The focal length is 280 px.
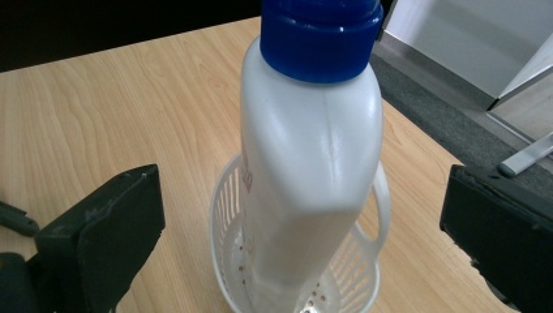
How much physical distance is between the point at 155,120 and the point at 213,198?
0.218 meters

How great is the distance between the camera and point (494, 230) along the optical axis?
0.227 feet

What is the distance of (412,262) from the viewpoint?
0.264 metres

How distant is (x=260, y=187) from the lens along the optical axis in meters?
0.098

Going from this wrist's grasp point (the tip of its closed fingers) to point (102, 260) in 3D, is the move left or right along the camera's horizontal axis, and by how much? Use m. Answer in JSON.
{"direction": "left", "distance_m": 0.045}

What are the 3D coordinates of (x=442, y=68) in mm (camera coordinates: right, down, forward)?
(819, -431, 1383)

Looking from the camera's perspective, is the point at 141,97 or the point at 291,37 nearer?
the point at 291,37

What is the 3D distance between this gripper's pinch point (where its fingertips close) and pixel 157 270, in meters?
0.198

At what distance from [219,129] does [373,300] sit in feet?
0.856

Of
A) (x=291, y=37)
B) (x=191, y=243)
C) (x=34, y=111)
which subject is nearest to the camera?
(x=291, y=37)

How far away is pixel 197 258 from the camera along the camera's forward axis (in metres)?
0.255

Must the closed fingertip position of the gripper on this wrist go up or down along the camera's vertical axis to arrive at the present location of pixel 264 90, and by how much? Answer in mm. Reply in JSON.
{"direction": "up", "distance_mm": 27}

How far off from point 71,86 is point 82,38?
503mm

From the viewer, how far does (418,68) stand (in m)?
1.483

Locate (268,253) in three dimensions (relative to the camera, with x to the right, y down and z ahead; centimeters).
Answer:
(-0.3, 4.2, 12.1)

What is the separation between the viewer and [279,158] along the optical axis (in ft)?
0.274

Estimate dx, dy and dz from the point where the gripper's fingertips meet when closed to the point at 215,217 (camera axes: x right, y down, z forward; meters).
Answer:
(-0.050, 0.036, 0.084)

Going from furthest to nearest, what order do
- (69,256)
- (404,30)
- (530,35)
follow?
(404,30)
(530,35)
(69,256)

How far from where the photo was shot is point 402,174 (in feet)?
1.073

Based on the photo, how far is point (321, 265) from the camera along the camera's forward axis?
124 millimetres

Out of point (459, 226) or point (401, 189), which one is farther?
point (401, 189)

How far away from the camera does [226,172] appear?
0.202 m

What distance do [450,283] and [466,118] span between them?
4.129 ft

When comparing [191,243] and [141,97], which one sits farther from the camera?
[141,97]

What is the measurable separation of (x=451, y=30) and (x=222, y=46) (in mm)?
1290

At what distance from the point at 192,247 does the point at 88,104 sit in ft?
0.823

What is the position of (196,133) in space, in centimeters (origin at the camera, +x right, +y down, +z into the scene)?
(-9.8, -2.8, 34.8)
